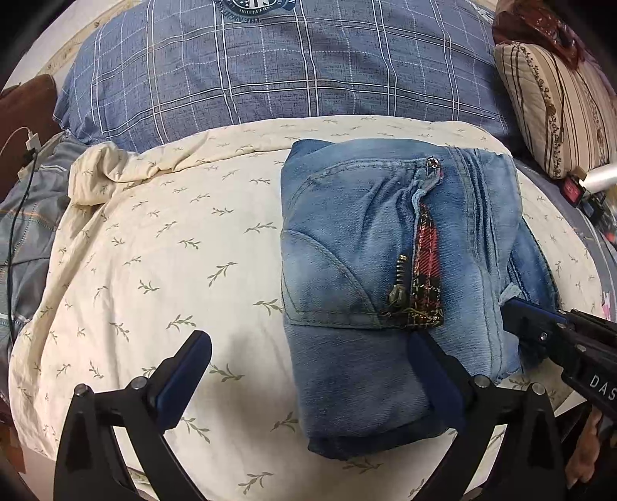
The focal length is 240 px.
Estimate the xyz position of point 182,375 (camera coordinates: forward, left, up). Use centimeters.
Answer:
(7.6, 4.9, -4.3)

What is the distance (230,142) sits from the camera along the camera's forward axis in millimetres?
331

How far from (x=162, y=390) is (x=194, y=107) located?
462mm

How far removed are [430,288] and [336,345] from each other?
55mm

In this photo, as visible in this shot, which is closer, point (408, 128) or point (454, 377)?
point (454, 377)

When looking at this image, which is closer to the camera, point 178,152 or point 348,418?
point 348,418

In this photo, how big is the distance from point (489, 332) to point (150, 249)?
0.280 meters

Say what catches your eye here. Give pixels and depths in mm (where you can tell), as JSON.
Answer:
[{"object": "striped beige cushion", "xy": [556, 112]}, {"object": "cream quilt", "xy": [161, 269], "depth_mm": 185}, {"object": "blue plaid pillow", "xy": [278, 73], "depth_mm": 319}]

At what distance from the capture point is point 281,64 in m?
0.310

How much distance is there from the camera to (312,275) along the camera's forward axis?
0.129 metres

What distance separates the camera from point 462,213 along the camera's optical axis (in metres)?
0.127

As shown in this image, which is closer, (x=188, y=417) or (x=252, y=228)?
(x=188, y=417)

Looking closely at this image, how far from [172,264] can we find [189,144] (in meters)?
0.279

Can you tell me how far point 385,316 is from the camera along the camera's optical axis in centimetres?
11.0

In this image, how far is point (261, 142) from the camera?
0.313m

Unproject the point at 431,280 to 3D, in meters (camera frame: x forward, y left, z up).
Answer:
(0.108, -0.063, -0.008)

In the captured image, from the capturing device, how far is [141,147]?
1.157ft

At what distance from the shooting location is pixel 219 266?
0.599 ft
